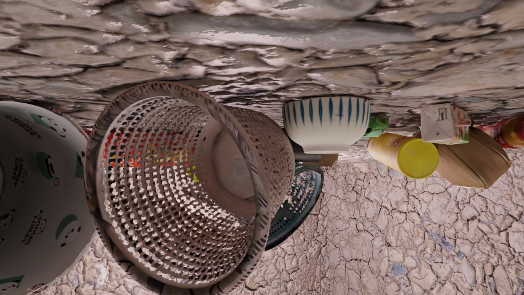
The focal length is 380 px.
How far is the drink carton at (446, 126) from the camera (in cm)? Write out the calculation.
Edges: (421, 123), (471, 123)
Real span across the line of sight ~ 7.6 cm
Span in the image = 471 - 421 = 50 px
Distance = focal length * real span / span in the image = 380 * 7.6 / 50 = 57.8 cm
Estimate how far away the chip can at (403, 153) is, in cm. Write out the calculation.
Edges: (369, 138), (436, 167)
Real span across the line of sight ~ 14.4 cm
Span in the image = sqrt((436 - 369)**2 + (167 - 138)**2) = 73 px
Distance = focal length * real span / span in the image = 380 * 14.4 / 73 = 75.0 cm
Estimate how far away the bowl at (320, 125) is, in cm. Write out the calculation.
Edges: (283, 123), (368, 123)
Real span across the line of sight ~ 11.4 cm
Span in the image = 368 - 283 = 85 px
Distance = focal length * real span / span in the image = 380 * 11.4 / 85 = 51.0 cm
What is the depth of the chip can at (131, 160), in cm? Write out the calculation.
Edges: (85, 132), (182, 132)
Real span across the line of sight ~ 18.4 cm
Span in the image = 182 - 85 = 97 px
Distance = focal length * real span / span in the image = 380 * 18.4 / 97 = 72.1 cm
